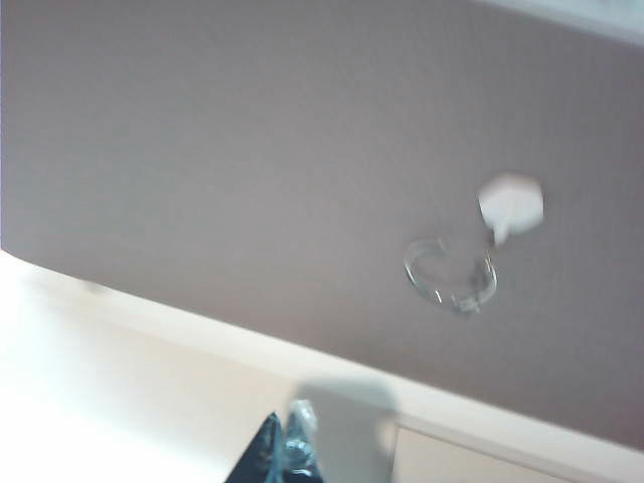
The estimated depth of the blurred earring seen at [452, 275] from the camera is 11.2 in.
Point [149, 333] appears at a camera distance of 17.3 in.
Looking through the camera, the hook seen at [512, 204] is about 9.2 in away.
